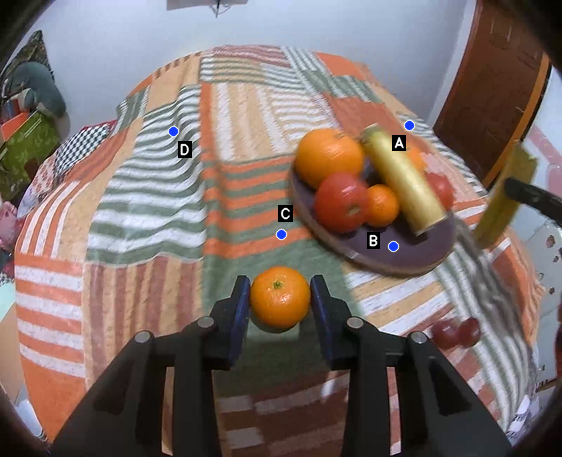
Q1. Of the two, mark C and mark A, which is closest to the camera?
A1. Mark C.

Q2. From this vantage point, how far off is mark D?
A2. 0.251 metres.

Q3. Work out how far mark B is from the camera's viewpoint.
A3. 0.174 metres.

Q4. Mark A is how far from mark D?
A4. 0.465 metres.

